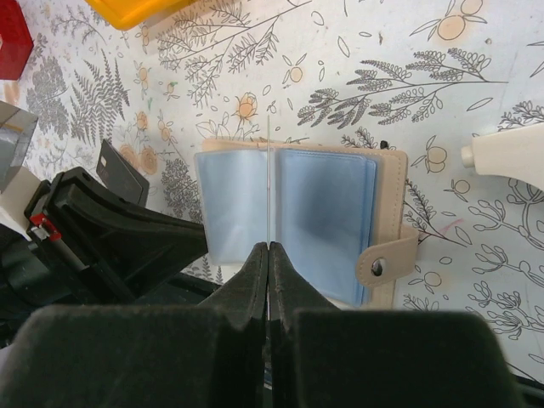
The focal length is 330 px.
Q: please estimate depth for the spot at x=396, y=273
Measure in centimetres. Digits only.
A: 17.5
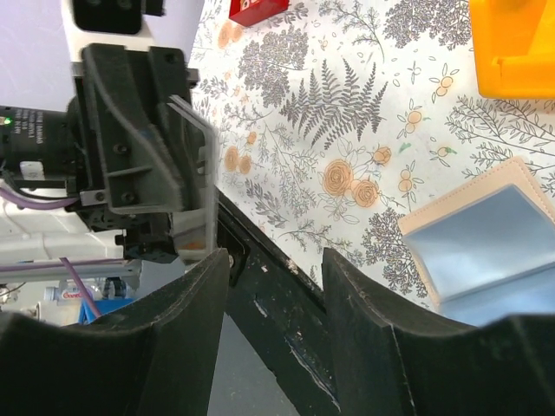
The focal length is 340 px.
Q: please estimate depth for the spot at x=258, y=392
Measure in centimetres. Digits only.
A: 44.0
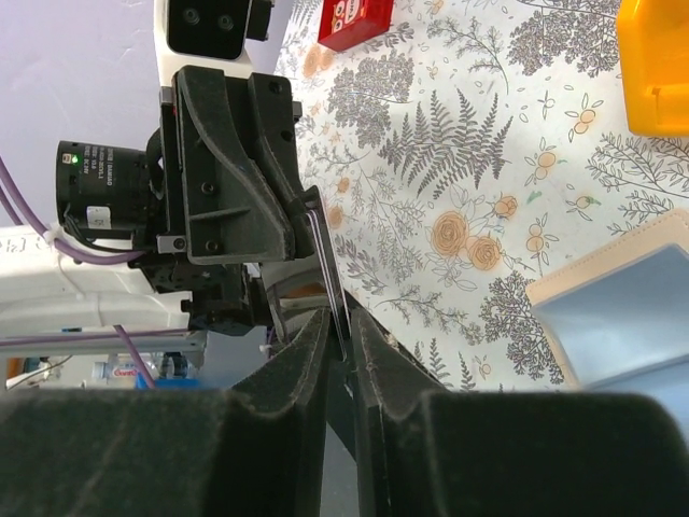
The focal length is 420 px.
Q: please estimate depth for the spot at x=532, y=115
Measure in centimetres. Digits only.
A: 31.4
